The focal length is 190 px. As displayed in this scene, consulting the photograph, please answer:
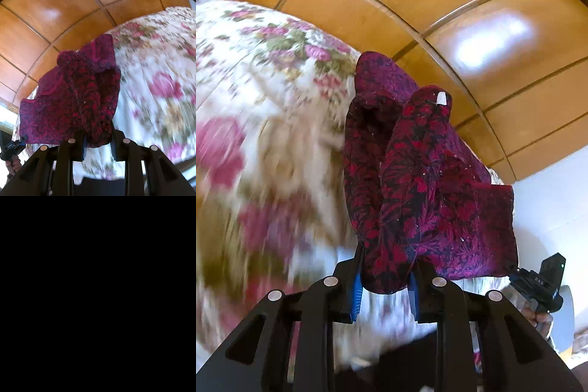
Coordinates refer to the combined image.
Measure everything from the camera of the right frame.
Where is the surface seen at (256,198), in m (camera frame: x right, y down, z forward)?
(-0.099, 0.001, 0.110)

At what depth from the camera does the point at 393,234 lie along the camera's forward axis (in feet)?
0.33

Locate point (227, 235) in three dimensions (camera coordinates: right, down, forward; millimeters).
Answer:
(-108, 25, 85)

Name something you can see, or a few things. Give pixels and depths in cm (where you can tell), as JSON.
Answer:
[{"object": "white tag", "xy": [440, 98]}, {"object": "small garment", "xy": [415, 187], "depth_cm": 10.8}, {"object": "floral bedspread", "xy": [233, 150], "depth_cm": 10.4}]

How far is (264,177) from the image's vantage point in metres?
0.12

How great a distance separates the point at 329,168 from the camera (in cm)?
16.7

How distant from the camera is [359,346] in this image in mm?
113

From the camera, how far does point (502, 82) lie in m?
0.51

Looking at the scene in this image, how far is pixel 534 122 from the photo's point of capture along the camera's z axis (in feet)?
2.15

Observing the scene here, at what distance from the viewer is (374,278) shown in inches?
3.69

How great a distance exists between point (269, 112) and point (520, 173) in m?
1.33

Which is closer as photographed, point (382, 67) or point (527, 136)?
point (382, 67)

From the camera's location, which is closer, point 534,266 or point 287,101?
point 287,101

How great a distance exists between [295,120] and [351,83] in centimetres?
15.1

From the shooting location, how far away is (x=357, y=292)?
0.08 m

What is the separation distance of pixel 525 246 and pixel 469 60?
114.0 cm

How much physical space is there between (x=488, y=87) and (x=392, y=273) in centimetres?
71.6

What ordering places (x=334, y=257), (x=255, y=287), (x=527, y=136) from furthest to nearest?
(x=527, y=136)
(x=334, y=257)
(x=255, y=287)
